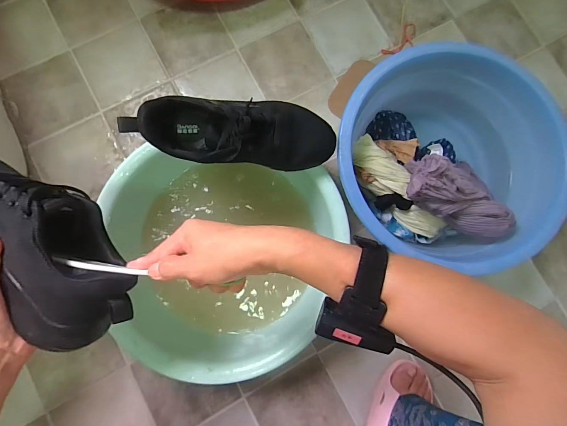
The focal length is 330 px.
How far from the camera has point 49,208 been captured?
33.0cm

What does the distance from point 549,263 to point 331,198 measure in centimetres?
48.6

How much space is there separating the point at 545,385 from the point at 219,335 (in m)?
0.460

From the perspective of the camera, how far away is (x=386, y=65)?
0.494 m

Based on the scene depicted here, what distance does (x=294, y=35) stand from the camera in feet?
2.214

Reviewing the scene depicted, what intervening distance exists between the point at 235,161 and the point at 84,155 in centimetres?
40.0

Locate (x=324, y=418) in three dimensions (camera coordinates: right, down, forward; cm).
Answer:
(7.6, 36.7, 60.5)

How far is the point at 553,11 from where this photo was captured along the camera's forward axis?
0.682 metres

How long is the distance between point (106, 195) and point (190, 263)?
0.299 meters

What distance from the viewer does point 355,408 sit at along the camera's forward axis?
609 millimetres

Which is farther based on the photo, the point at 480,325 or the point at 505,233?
the point at 505,233

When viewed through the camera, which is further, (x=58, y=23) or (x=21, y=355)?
(x=58, y=23)

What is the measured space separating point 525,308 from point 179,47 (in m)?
0.720

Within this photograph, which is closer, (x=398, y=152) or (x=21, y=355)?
(x=21, y=355)

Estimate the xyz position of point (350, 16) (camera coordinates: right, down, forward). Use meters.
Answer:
(0.145, -0.421, 0.665)

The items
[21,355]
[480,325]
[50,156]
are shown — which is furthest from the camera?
[50,156]

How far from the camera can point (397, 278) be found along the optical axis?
0.246 meters

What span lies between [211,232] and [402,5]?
70.7 centimetres

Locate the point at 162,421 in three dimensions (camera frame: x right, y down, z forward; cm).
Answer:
(-20.9, 36.0, 60.3)

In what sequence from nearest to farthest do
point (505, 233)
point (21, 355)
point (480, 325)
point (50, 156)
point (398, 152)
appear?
point (480, 325), point (21, 355), point (505, 233), point (398, 152), point (50, 156)

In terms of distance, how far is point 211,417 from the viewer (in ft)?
1.984

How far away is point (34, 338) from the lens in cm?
34.9

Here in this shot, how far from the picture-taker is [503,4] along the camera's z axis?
68.7 cm
